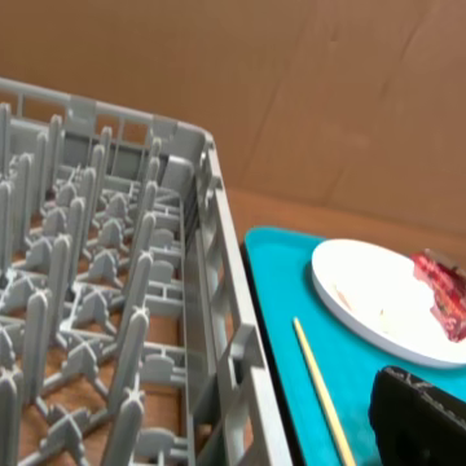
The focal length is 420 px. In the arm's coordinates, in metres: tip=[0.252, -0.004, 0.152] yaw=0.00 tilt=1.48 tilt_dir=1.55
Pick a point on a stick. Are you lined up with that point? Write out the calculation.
Stick: pixel (320, 390)
Where the gripper would land, going straight down: below the picture
Gap right in the picture ≈ 0.159 m
Gap up in the picture ≈ 0.148 m
Picture right, in the arm's axes = (cos(yaw), sin(yaw)) = (cos(0.00), sin(0.00)) = (1.000, 0.000)
Picture up, in the arm's axes = (-sin(yaw), cos(yaw)) = (0.000, 1.000)
Move = gap right × picture right + gap up × picture up = 0.159 × (1.000, 0.000) + 0.148 × (0.000, 1.000) = (0.159, 0.148) m
New position = tip + move = (0.252, -0.004) + (0.159, 0.148) = (0.411, 0.144) m
Length of the move = √(0.159² + 0.148²) = 0.217 m
Lined up (within 0.02 m)? 0.217 ≥ 0.02, so no
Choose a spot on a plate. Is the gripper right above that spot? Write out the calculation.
Plate: pixel (378, 304)
Where the gripper would land, going straight down: below the picture
Gap right in the picture ≈ 0.264 m
Gap up in the picture ≈ 0.272 m
Picture right, in the arm's axes = (cos(yaw), sin(yaw)) = (cos(0.00), sin(0.00)) = (1.000, 0.000)
Picture up, in the arm's axes = (-sin(yaw), cos(yaw)) = (0.000, 1.000)
Move = gap right × picture right + gap up × picture up = 0.264 × (1.000, 0.000) + 0.272 × (0.000, 1.000) = (0.264, 0.272) m
New position = tip + move = (0.252, -0.004) + (0.264, 0.272) = (0.516, 0.268) m
Length of the move = √(0.264² + 0.272²) = 0.379 m
Lined up (within 0.02 m)? 0.379 ≥ 0.02, so no
